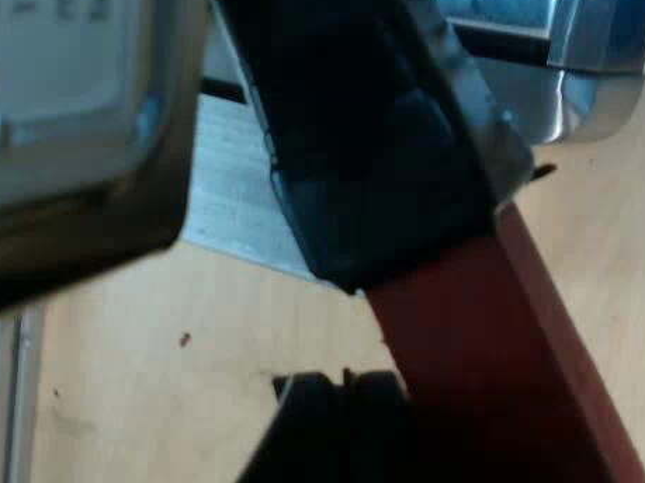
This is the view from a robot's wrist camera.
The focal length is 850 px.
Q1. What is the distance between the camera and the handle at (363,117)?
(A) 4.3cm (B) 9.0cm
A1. B

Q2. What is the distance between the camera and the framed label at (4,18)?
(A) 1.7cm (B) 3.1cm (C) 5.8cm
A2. C

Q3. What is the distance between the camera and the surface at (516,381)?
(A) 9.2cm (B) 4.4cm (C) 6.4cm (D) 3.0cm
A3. A

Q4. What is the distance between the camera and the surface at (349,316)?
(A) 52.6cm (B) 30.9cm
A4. B

